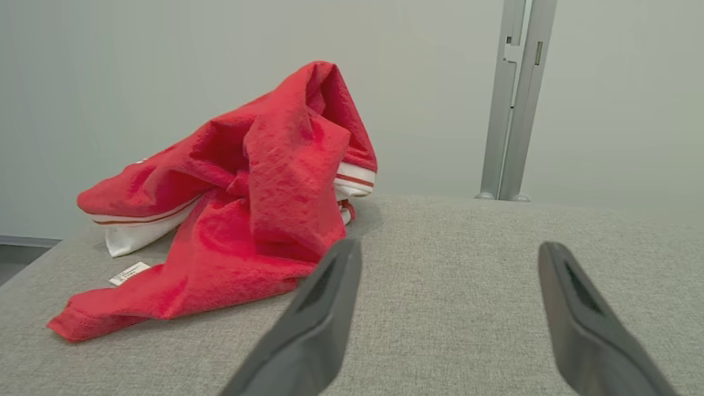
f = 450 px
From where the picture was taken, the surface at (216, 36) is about 75.1 cm away.
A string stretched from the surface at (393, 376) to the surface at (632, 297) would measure 18.9 cm.
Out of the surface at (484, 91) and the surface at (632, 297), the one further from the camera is the surface at (484, 91).
